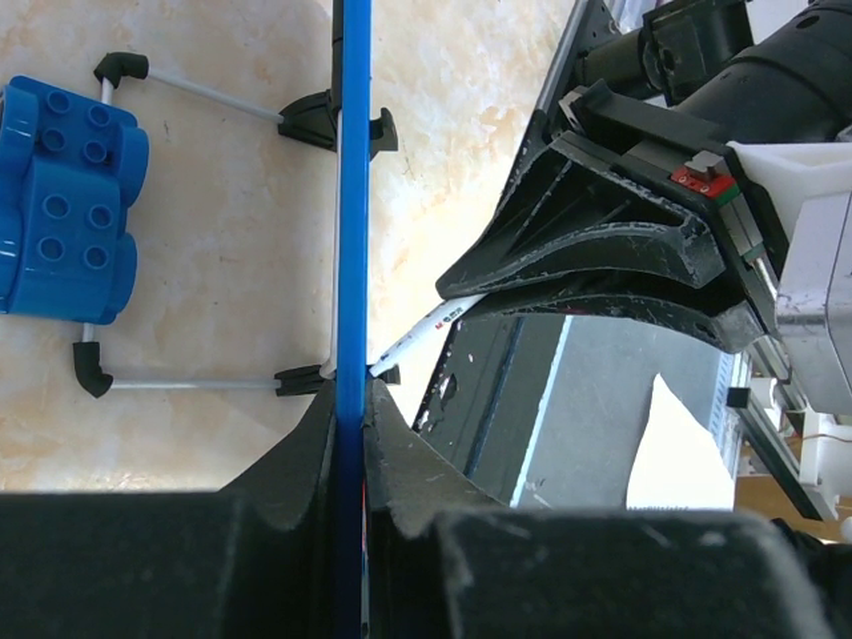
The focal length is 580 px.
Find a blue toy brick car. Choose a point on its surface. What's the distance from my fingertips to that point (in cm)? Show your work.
Where the fingertips would meet: pixel (352, 394), depth ≈ 14.9 cm
Blue toy brick car: pixel (55, 260), depth ≈ 21.1 cm
Ahead = object depth - fingertip depth = 21.1 - 14.9 = 6.2 cm
Right of the fingertips ≈ -11.0 cm
Down from the fingertips ≈ -4.1 cm
Distance = √(ahead² + right² + down²) = √(6.2² + (-11.0)² + (-4.1)²) = 13.3 cm
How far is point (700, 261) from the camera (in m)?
0.17
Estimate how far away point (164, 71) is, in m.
0.28
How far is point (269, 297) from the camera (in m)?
0.32
